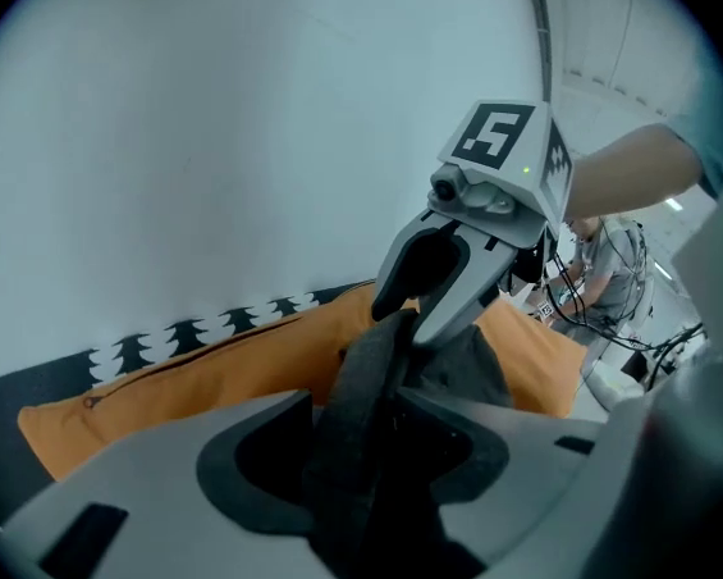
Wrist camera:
Prompt: Please tell me the depth of the surface at (312, 272) as seen from the camera.
Response: Approx. 12 inches.

Prompt: Estimate how far from the lens the surface at (271, 191) is.
Response: Approx. 8 inches.

Prompt: Which sits in front relative to the camera, the surface at (303, 205) or the surface at (273, 169)?
Response: The surface at (273, 169).

Prompt: Please report the distance between the lens and the surface at (489, 192).
Response: Approx. 5 inches.

Prompt: In this picture, how far from the camera is the surface at (256, 249)?
Response: Approx. 8 inches.

Prompt: Work out how far the surface at (337, 153) is from the camera's viewpoint.
Response: Approx. 9 inches.

